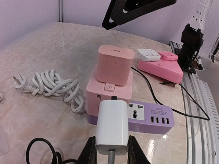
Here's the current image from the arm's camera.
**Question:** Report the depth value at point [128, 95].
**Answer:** roughly 148 millimeters

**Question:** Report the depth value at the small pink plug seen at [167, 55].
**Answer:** roughly 351 millimeters

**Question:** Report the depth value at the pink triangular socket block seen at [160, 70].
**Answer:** roughly 307 millimeters

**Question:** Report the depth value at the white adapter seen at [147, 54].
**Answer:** roughly 330 millimeters

